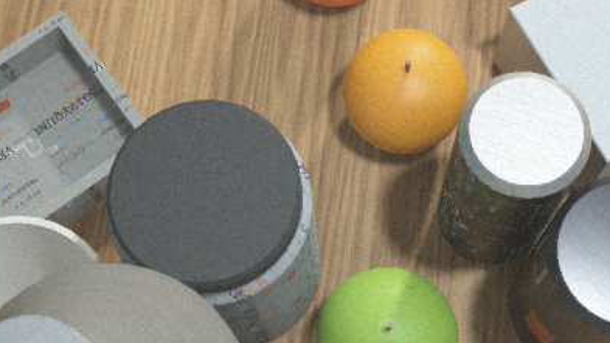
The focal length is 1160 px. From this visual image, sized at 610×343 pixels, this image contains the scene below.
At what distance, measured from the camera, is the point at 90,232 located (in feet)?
1.94

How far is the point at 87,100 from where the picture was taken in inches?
24.00

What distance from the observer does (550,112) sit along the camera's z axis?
1.507 ft

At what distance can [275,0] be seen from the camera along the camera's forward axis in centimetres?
62.5

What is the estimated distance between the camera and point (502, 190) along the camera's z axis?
1.491 feet
